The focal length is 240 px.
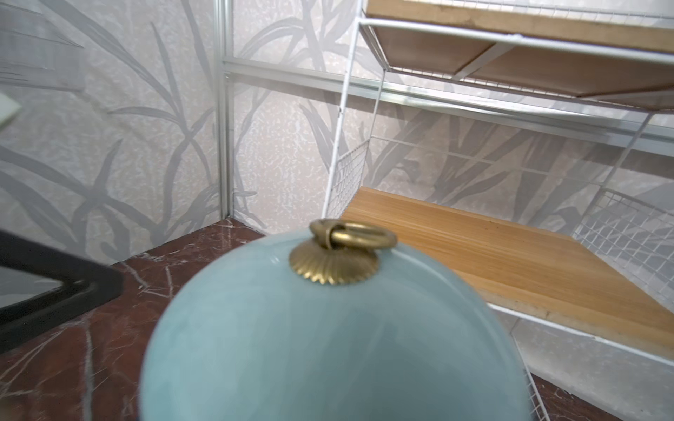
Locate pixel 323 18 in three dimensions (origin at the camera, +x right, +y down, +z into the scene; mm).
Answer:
(-11, -361, 470)

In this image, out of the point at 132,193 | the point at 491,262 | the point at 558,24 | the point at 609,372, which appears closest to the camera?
the point at 558,24

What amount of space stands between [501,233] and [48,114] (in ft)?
2.309

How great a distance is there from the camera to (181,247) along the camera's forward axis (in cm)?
56.5

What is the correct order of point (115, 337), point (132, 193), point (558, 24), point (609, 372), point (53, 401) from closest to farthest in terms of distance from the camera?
point (558, 24), point (53, 401), point (115, 337), point (609, 372), point (132, 193)

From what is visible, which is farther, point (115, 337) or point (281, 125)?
point (281, 125)

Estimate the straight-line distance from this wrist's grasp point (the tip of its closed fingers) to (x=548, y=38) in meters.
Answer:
0.182

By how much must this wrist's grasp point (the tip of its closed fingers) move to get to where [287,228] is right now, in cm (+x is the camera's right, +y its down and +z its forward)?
(-11.9, -0.9, 57.4)

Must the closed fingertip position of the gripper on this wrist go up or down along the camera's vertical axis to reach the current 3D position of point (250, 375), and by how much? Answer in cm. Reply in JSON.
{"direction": "up", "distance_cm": 2.9}

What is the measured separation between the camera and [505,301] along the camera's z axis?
187 mm

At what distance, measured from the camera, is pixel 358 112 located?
0.490m

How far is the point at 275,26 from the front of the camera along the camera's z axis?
1.705ft

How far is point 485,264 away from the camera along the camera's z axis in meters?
0.224

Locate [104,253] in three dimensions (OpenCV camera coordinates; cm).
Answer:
(-48.5, 8.1, 51.1)

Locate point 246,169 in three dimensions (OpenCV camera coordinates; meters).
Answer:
(-0.237, -0.115, 0.679)

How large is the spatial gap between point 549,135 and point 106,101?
76.4cm

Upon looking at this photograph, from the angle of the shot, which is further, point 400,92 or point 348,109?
point 348,109

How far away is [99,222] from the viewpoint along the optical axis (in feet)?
1.606

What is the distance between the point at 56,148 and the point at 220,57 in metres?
0.365

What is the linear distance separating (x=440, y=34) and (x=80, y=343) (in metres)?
0.554

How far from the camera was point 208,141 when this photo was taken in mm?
639

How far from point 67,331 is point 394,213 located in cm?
50.9

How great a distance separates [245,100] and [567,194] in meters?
0.683

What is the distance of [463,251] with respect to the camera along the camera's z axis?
24.0 cm

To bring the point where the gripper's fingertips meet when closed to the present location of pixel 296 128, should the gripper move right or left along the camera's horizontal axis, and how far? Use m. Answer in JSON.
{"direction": "left", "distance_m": 0.080}

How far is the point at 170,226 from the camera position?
62.1cm

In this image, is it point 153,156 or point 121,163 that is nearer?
point 121,163
